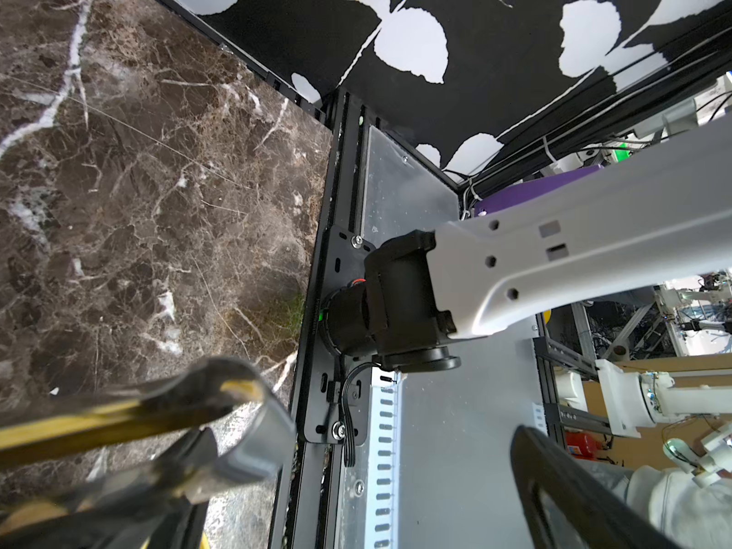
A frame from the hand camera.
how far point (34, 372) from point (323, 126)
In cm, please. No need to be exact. ~34 centimetres
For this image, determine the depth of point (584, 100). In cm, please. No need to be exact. ~44 centimetres
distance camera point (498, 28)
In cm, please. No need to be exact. ~36 centimetres
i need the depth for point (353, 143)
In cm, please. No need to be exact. ~41 centimetres
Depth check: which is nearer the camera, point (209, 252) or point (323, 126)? point (209, 252)
